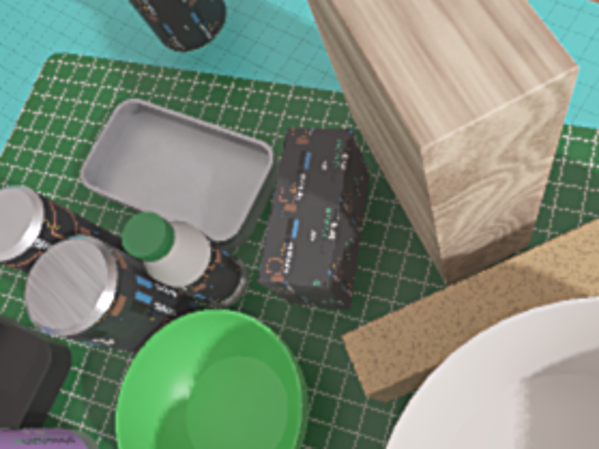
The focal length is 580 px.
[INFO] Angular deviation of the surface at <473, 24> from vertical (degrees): 90
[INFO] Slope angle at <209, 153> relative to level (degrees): 0
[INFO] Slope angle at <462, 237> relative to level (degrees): 90
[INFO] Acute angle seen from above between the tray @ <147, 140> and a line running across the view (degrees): 26
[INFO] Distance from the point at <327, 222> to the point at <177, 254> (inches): 4.0
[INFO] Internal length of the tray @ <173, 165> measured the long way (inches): 6.4
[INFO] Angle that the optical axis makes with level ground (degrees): 65
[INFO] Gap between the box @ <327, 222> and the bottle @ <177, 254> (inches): 1.5
